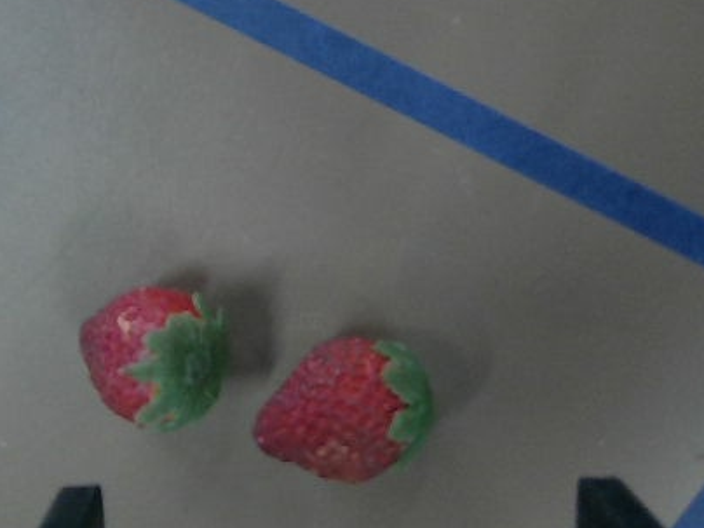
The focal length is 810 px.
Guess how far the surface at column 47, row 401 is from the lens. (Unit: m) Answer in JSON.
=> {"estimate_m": 0.202}
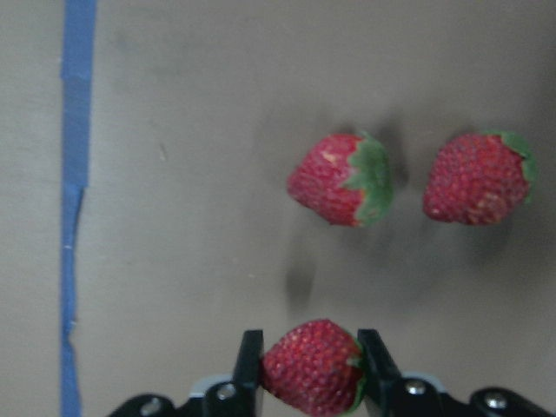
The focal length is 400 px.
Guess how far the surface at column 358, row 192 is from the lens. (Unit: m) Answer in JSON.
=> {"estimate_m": 0.126}
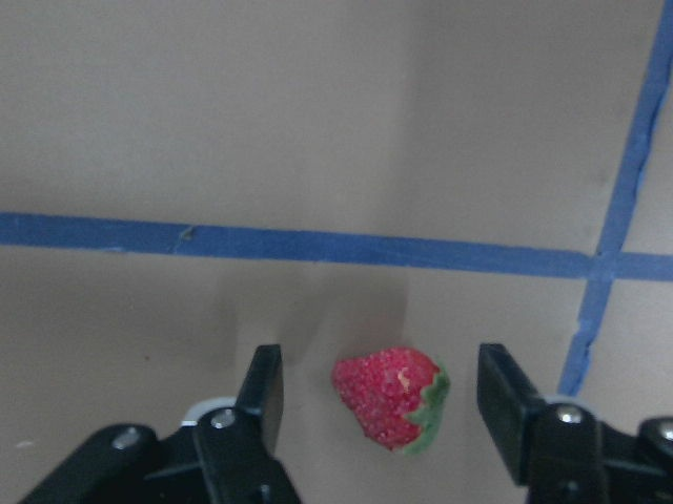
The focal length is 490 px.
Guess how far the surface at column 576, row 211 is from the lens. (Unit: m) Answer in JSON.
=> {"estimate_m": 0.160}
